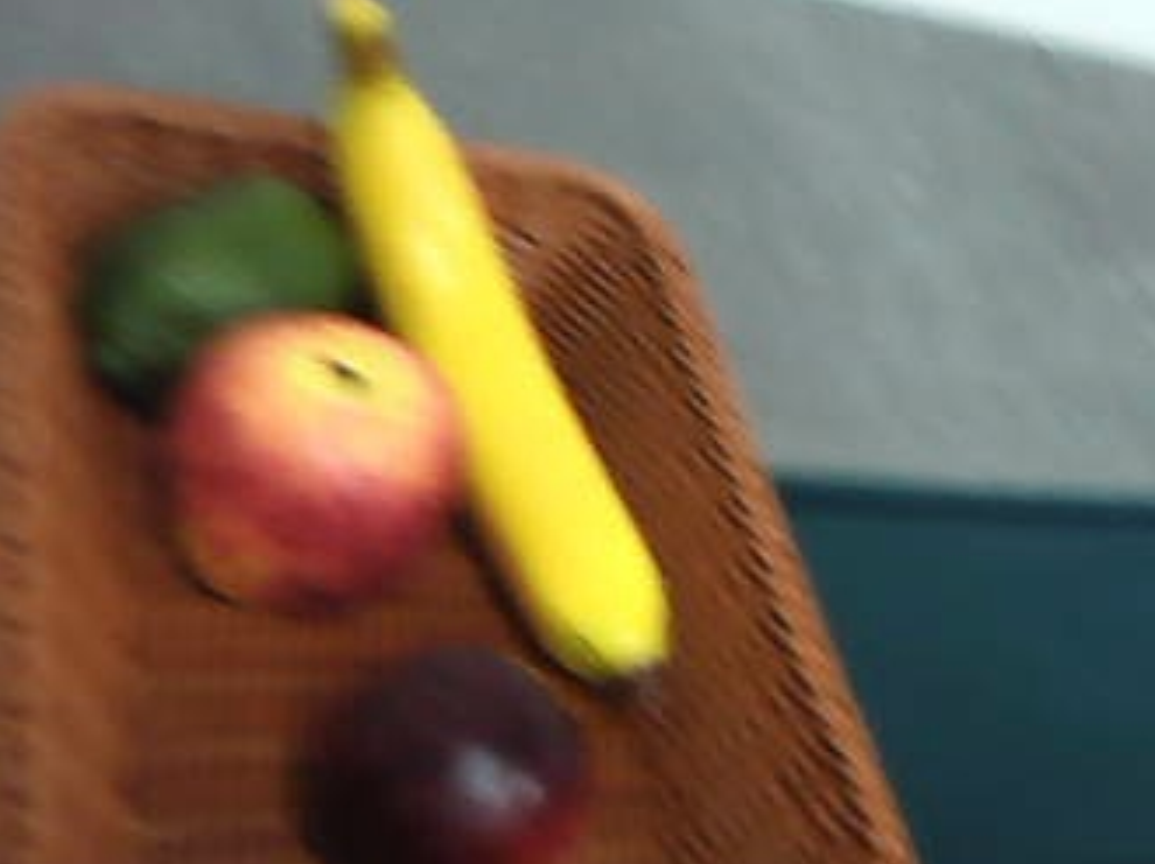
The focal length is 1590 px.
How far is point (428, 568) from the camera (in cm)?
44.0
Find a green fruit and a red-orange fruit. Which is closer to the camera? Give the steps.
Green fruit: pixel (218, 278), depth ~ 40.9 cm
Red-orange fruit: pixel (306, 456), depth ~ 36.7 cm
Compare the depths: 36.7 < 40.9
Answer: red-orange fruit
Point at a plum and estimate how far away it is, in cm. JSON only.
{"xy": [449, 785], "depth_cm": 33.7}
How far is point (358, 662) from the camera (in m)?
0.412
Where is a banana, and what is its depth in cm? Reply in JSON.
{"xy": [484, 351], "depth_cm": 43.3}
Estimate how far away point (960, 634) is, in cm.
52.5
